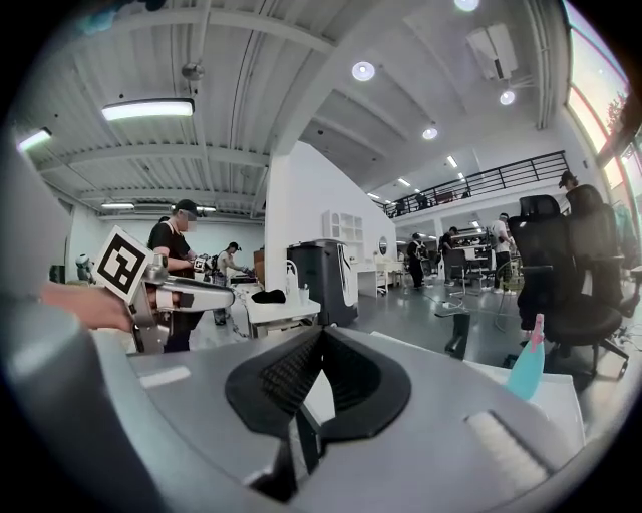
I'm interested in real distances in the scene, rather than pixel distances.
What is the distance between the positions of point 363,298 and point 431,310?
4.710ft

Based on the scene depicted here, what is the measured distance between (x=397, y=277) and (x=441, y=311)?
8.800 feet

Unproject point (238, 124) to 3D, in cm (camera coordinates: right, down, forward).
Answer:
(-111.9, -165.8, 145.9)

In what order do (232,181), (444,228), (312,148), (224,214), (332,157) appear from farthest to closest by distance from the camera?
1. (332,157)
2. (444,228)
3. (224,214)
4. (312,148)
5. (232,181)

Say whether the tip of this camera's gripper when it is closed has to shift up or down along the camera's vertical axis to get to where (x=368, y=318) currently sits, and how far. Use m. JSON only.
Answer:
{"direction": "down", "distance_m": 0.889}

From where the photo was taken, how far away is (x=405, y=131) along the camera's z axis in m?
4.740

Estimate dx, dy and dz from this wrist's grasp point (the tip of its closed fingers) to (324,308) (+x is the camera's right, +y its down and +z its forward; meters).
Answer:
(0.009, 0.535, 1.414)

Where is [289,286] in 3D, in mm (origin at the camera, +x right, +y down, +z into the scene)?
(-306, 300, 1286)

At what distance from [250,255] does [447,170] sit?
8544 millimetres

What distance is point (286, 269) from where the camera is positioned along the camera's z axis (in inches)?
71.92

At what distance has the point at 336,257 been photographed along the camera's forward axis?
172.7 centimetres

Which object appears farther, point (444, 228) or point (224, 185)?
point (444, 228)

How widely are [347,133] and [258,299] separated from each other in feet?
20.713

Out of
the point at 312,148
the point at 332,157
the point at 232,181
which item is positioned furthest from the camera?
the point at 332,157

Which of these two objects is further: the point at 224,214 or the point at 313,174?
the point at 224,214

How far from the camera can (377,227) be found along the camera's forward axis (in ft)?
13.849

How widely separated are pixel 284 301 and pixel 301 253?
0.559m

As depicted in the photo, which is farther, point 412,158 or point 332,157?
point 332,157

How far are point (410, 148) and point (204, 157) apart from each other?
23.263ft

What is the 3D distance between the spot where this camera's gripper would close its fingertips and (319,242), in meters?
1.517

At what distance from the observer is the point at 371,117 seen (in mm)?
4305

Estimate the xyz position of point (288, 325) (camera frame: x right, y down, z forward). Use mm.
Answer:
(-251, 514, 983)

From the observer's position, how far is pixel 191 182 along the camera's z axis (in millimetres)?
2487

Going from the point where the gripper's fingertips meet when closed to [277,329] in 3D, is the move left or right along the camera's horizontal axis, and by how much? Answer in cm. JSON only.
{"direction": "left", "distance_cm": 31.5}

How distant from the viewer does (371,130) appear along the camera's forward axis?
492.1 cm

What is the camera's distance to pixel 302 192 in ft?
9.645

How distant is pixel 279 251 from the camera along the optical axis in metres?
1.816
